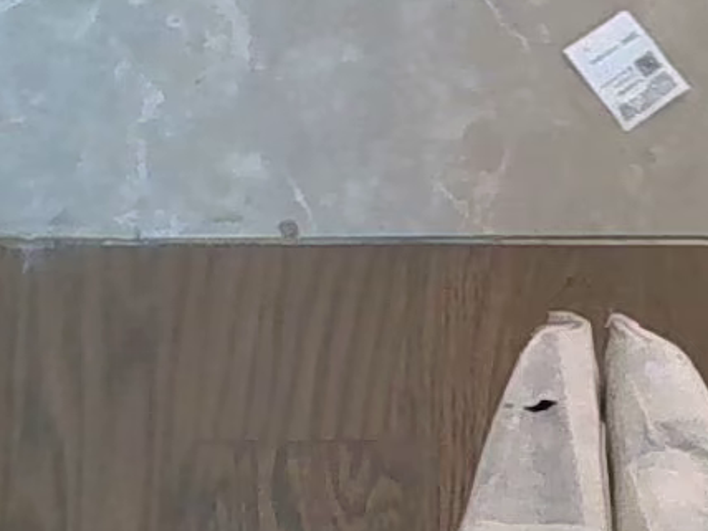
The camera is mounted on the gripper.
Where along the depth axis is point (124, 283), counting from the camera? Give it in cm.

72.4 cm

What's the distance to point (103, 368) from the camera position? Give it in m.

0.704 m

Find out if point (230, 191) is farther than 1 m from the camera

no

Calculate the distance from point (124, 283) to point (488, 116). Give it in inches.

10.4 in

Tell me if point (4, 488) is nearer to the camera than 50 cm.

no

